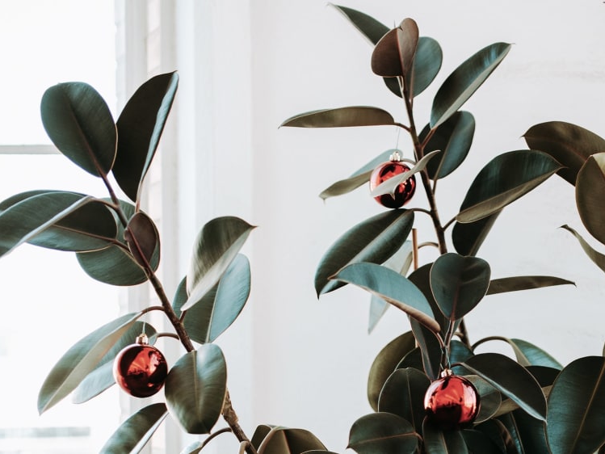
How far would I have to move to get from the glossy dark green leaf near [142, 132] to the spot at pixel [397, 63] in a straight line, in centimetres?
31.0
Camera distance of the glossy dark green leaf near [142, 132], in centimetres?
94.7
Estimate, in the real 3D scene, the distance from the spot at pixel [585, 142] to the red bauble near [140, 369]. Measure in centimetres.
61.3
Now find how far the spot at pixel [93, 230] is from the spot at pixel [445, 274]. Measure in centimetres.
41.7
